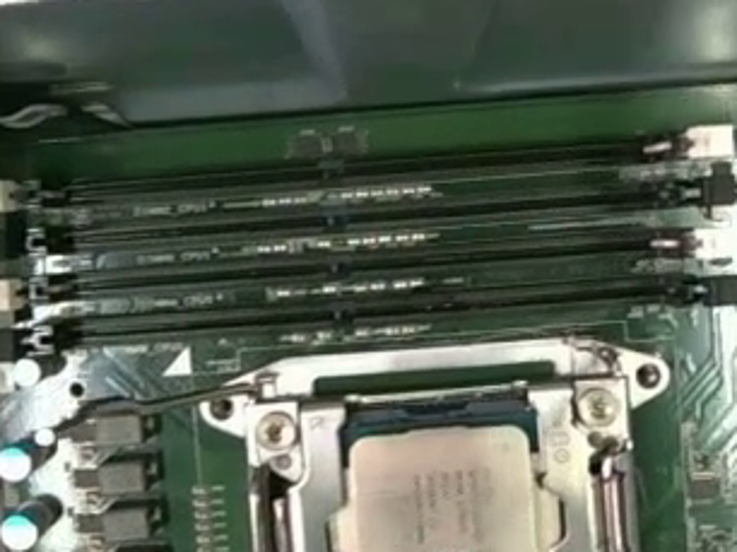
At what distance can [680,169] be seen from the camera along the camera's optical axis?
7.99 inches

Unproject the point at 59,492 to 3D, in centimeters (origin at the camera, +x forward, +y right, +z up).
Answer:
(21.5, -6.9, -4.8)

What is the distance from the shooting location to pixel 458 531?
8.09 inches

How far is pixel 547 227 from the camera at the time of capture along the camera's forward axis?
20.8 centimetres

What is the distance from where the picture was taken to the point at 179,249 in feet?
0.691

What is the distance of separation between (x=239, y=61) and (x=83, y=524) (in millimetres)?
115

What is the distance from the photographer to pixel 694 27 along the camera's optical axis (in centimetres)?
14.7

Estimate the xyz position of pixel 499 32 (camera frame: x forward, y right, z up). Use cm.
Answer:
(14.2, 2.0, 3.7)

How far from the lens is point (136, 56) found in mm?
153

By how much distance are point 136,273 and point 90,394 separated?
29 mm

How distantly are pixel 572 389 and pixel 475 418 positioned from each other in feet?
0.071

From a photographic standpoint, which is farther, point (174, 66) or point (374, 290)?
point (374, 290)

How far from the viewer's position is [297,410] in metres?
0.207

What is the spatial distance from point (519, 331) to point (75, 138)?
4.18 inches

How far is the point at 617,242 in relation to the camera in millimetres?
207

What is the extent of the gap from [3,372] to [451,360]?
0.321ft

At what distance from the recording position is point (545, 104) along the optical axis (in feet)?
0.673

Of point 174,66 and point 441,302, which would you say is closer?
point 174,66

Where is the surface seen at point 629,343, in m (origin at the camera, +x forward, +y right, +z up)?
(0.211, 0.058, -0.015)

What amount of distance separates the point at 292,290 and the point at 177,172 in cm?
3.6

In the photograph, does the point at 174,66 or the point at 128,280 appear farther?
the point at 128,280
